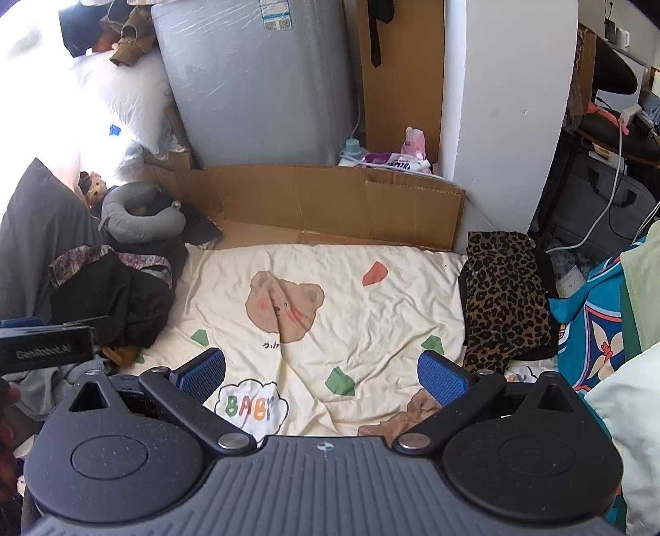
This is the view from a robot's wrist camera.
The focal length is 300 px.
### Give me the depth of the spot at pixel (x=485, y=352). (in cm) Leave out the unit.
57.0

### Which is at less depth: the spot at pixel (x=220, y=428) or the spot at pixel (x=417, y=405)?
spot at pixel (x=220, y=428)

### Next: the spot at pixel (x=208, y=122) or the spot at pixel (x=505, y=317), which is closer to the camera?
spot at pixel (x=505, y=317)

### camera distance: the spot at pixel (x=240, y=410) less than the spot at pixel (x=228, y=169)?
yep

